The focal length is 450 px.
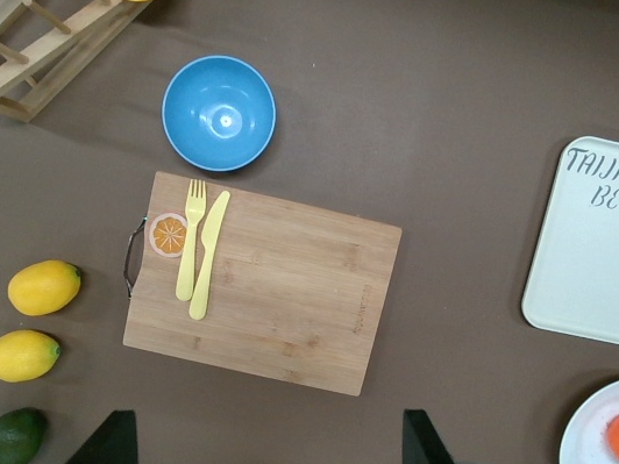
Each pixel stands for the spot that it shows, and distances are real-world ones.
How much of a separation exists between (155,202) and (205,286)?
126 mm

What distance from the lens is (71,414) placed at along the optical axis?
1.976 ft

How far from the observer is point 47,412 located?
1.970 ft

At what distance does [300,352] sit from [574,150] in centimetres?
45.4

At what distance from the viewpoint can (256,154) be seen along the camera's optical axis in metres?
0.547

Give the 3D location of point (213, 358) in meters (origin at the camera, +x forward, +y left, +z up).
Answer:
(0.596, 0.129, -0.171)

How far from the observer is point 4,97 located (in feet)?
1.758

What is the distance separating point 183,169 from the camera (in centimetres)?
59.1

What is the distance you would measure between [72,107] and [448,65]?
1.615 ft

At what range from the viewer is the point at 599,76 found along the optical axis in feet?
1.999

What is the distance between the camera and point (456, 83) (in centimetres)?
60.2

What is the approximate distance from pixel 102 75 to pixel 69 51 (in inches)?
1.76

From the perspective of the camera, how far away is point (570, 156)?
1.998 feet

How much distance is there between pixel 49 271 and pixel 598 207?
2.369 ft

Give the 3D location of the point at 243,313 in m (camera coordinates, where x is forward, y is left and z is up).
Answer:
(0.594, 0.087, -0.108)

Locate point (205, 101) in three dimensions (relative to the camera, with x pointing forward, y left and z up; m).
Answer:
(0.567, 0.131, 0.163)

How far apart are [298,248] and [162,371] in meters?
0.253

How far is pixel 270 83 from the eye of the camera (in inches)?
23.28
